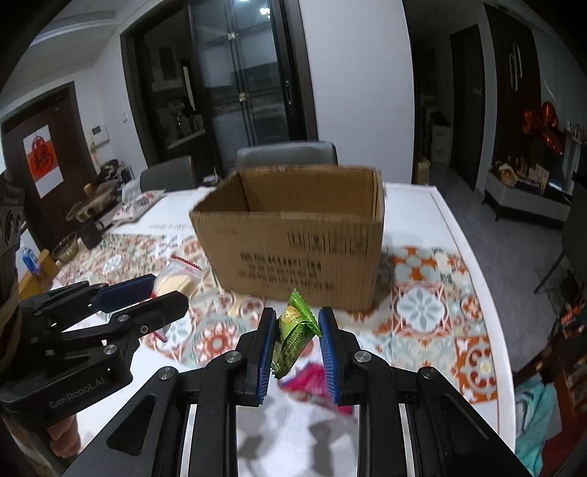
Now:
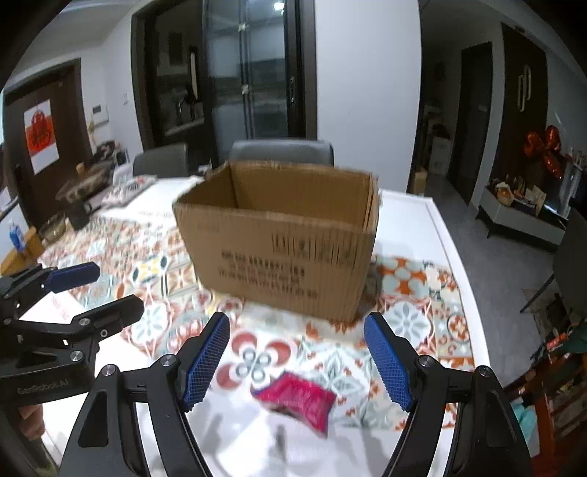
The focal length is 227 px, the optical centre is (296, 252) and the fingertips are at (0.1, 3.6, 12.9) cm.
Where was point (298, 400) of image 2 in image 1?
[325, 388]
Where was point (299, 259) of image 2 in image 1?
[315, 254]
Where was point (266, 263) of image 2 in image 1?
[284, 260]
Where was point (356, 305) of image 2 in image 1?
[371, 293]
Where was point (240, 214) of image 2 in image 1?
[257, 216]
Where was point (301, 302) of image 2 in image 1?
[319, 295]
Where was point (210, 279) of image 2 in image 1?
[231, 281]
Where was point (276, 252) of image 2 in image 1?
[292, 249]
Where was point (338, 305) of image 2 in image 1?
[355, 294]
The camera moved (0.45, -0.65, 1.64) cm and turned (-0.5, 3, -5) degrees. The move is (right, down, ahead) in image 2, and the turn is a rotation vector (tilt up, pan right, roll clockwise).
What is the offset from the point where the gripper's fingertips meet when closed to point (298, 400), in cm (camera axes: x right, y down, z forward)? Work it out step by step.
Match in image 1: (325, 388)
Lens distortion: too large to triangulate
Estimated depth ~ 18.2 cm
Right of the camera ~ 0.2 cm
Down from the camera ~ 14.0 cm
From the fingertips = (right, down, depth) - fingertips = (0.2, 14.0, 18.2) - (0.1, 3.6, 12.9) = (0.1, 10.4, 5.3) cm
Would closing now pinch that exact spot? no
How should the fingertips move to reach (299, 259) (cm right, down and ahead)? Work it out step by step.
Match in image 1: (315, 254)
Lens distortion: small
Corrected for the turn = (315, 254) rotated by (0.5, -3, 5) degrees = (303, 253)
Parallax in y = 253 - 259 = -6 px, too small to triangulate
Estimated depth ~ 22.7 cm
Right of the camera = (x - centre x) * depth / focal length = (299 - 296) * 22.7 / 227 = 0.3 cm
Down from the camera = (y - centre y) * depth / focal length = (259 - 252) * 22.7 / 227 = 0.7 cm
From the fingertips = (right, down, depth) - fingertips = (0.3, 0.7, 22.7) - (0.1, 3.6, 12.9) = (0.2, -2.9, 9.8) cm
Would closing now pinch that exact spot? no
